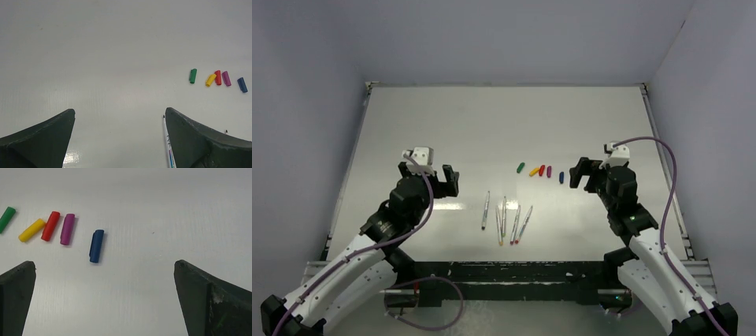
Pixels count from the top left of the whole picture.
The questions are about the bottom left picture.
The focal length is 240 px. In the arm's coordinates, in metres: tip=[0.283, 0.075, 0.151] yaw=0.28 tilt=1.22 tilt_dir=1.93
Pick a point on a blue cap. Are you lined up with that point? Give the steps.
Blue cap: at (96, 245)
Where the gripper would land if lowered vertically: (132, 289)
Offset right in the image: about -0.040 m
Offset up in the image: about 0.053 m
Image right, in the arm's axes = (cos(yaw), sin(yaw)) = (cos(0.28), sin(0.28)) = (0.961, 0.276)
Image up, in the arm's axes = (-sin(yaw), cos(yaw)) = (-0.276, 0.961)
Move = offset right * image right + offset up * image up = -0.040 * (0.961, 0.276) + 0.053 * (-0.276, 0.961) = (-0.053, 0.040) m
New position = tip + move = (0.283, 0.075) + (-0.053, 0.040) = (0.230, 0.115) m
Distance to move = sqrt((-0.053)^2 + 0.040^2) = 0.066 m
Lined up (within 0.02 m)? 0.066 >= 0.02, so no
